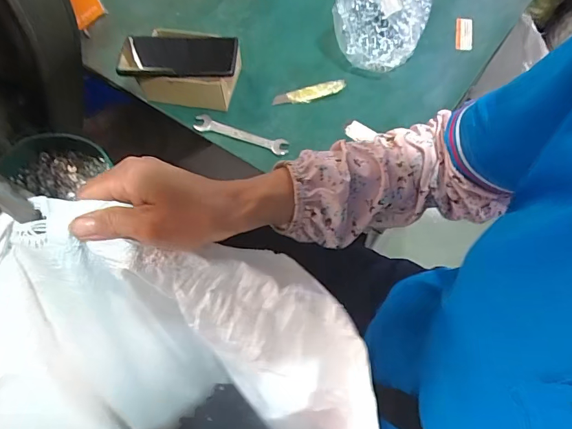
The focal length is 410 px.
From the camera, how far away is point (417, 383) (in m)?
0.388

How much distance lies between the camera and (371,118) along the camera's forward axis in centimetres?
62.8

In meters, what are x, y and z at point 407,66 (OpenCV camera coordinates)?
(0.194, -0.236, 0.651)

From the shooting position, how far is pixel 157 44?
55.3 centimetres

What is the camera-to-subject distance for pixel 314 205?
321 millimetres

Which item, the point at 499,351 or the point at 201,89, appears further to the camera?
the point at 201,89

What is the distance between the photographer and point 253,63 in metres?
0.637

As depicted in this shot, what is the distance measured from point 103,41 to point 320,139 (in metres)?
0.359

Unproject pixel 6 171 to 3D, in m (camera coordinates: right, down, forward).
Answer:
(-0.291, -0.045, 0.427)

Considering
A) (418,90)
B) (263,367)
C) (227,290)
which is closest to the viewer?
(227,290)

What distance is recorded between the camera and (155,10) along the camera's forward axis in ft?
2.163

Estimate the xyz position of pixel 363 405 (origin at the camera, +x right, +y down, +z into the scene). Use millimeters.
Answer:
(60, 147, 312)

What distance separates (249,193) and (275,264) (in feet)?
0.233

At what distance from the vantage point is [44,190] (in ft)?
1.407

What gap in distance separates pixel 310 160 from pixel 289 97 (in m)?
0.322

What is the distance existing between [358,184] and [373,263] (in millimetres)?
275

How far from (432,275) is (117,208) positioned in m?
0.359

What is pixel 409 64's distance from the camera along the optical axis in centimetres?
65.8

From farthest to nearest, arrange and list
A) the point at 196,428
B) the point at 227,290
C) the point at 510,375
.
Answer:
the point at 196,428, the point at 227,290, the point at 510,375

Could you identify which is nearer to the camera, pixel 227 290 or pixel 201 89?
pixel 227 290

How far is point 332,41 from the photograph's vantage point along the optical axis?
2.243 feet

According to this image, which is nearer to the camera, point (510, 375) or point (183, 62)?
point (510, 375)

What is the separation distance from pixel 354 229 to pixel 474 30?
531 millimetres
